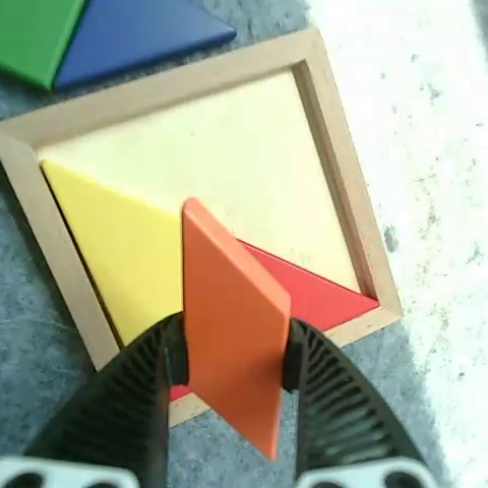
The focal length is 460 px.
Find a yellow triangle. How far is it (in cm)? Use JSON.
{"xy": [128, 241], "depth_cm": 16.0}
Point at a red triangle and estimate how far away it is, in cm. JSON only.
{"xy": [320, 302], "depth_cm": 18.1}
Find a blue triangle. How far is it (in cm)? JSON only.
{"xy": [122, 35], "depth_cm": 15.3}
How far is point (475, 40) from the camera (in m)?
0.202
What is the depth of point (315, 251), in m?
0.186
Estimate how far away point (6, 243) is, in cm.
15.8
